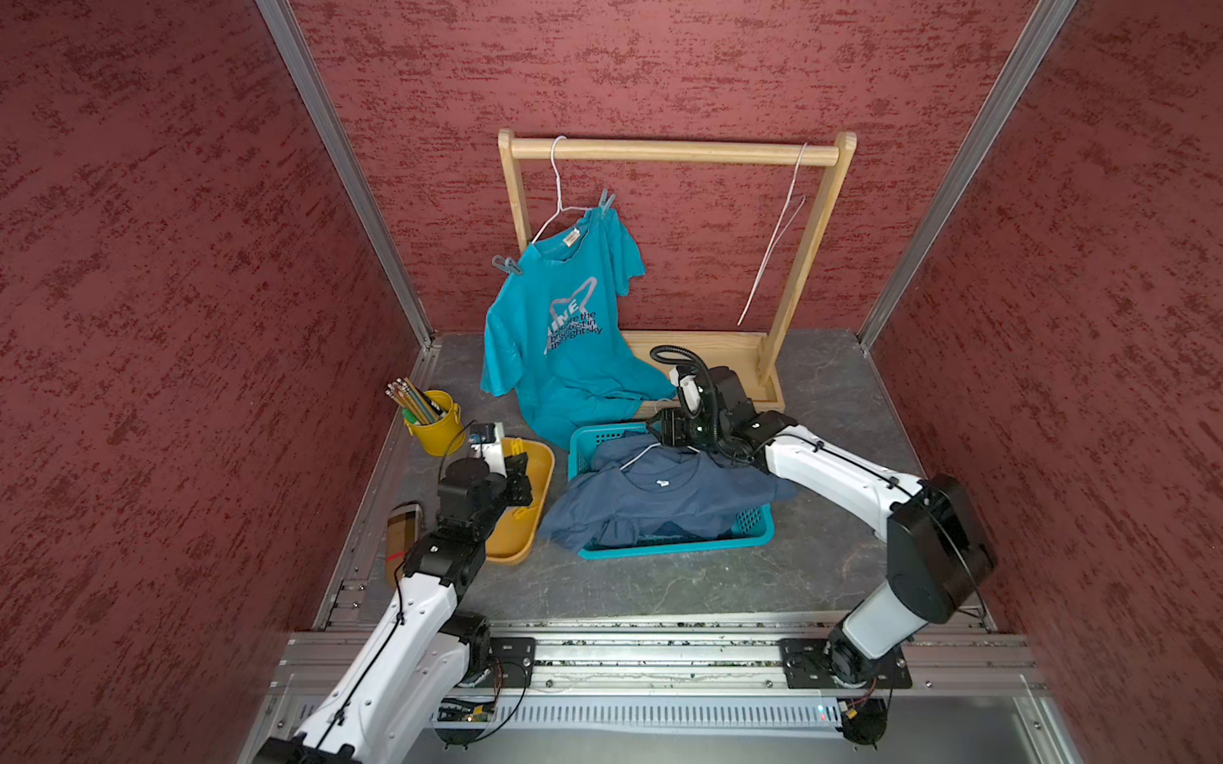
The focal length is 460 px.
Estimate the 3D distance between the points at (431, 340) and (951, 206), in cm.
126.1
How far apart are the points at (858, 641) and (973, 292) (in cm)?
69.2
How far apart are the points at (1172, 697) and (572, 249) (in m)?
1.04
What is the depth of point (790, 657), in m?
0.76
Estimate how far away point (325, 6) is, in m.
0.72
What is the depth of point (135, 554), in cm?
52.8
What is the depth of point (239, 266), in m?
0.67
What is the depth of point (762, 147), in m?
0.71
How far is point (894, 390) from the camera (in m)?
1.16
